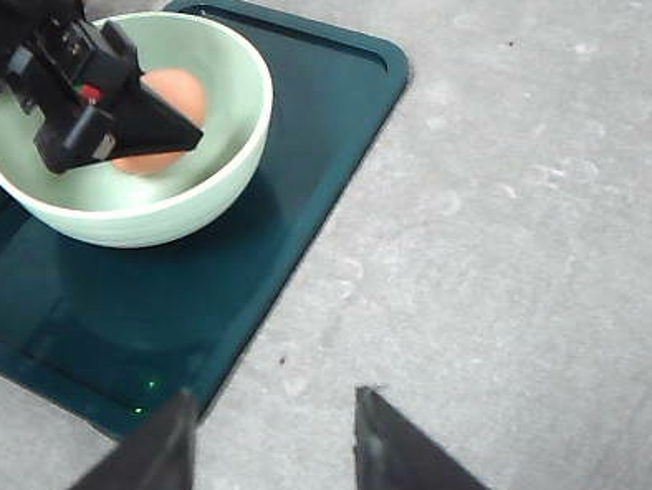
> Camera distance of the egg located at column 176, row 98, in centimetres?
About 36.3 centimetres.
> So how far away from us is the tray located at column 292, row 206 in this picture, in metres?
Approximately 0.376 metres.
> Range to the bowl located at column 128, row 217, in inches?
Depth: 12.0 inches.
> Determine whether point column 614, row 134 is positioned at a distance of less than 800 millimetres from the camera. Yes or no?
yes
